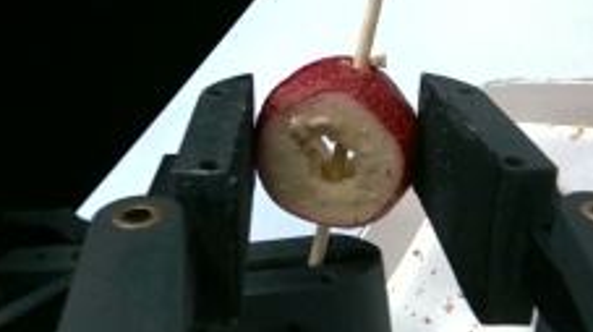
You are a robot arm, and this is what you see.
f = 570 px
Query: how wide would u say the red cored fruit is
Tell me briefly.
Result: The width across the red cored fruit works out to 24mm.
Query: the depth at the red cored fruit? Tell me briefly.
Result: The distance from the camera to the red cored fruit is 85mm.
